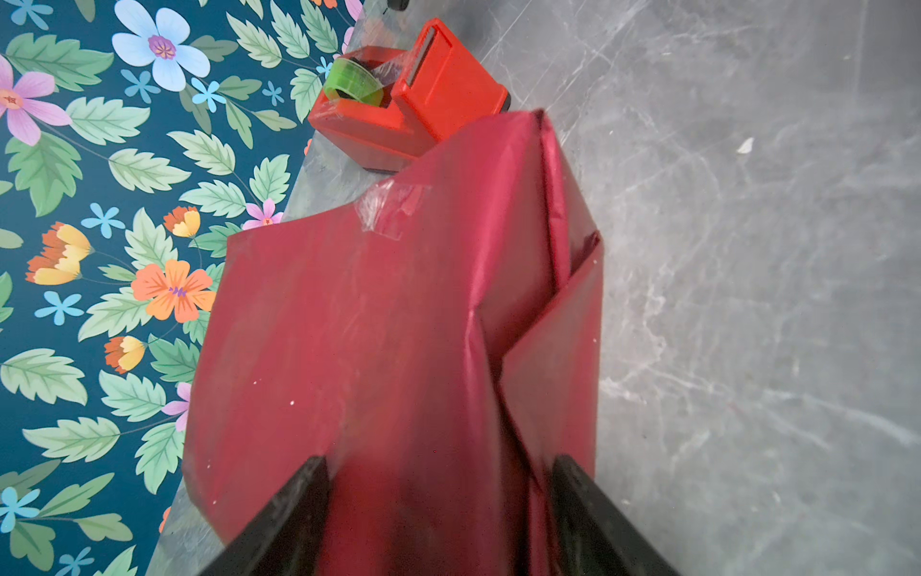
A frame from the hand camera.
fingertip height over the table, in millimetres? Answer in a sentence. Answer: The tips are 55 mm up.
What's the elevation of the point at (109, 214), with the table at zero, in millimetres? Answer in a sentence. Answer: It's 151 mm up.
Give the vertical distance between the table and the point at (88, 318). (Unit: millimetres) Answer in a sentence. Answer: Its height is 130 mm.
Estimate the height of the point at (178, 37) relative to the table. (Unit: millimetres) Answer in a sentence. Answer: It's 166 mm up.
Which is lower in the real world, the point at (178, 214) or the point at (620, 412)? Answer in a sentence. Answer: It's the point at (620, 412).
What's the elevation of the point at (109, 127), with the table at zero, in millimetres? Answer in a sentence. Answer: Its height is 181 mm.
